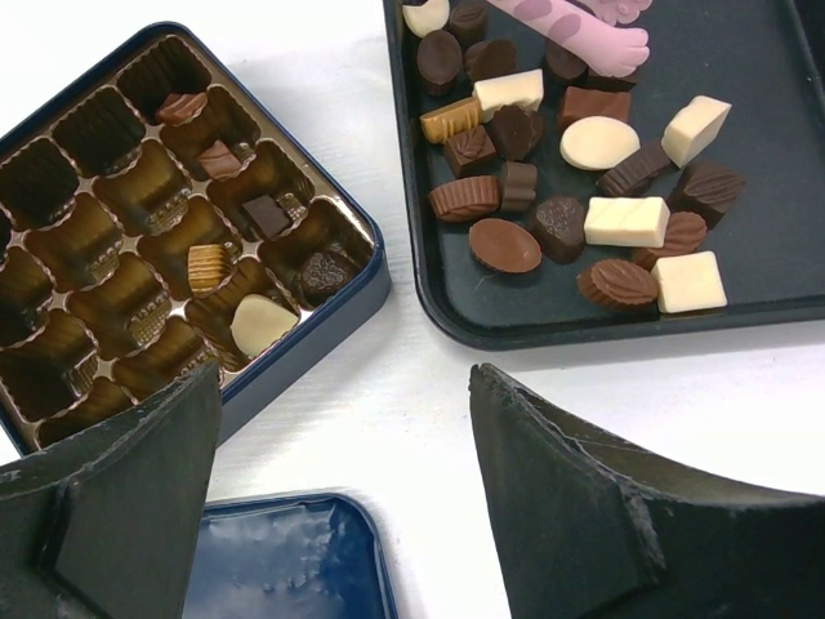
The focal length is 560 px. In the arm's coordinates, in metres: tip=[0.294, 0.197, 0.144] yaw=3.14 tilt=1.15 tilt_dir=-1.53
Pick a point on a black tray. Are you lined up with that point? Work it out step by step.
Black tray: pixel (786, 57)
Spot straight below the gripper: (372, 415)
Offset right in the picture ~ 0.230 m
Offset up in the picture ~ 0.190 m
Picture right, in the arm's axes = (cos(yaw), sin(yaw)) = (cos(3.14), sin(3.14)) = (-1.000, 0.002)
Picture up, in the arm's axes = (-sin(yaw), cos(yaw)) = (-0.002, -1.000)
Move = offset right * picture right + offset up * picture up = 0.230 * (-1.000, 0.002) + 0.190 * (-0.002, -1.000) = (-0.230, -0.190) m
New position = tip + move = (0.294, 0.197) + (-0.230, -0.190) = (0.064, 0.007) m
Distance to move = sqrt((-0.230)**2 + (-0.190)**2) = 0.298 m
Lined up (within 0.02 m)? 0.298 >= 0.02, so no
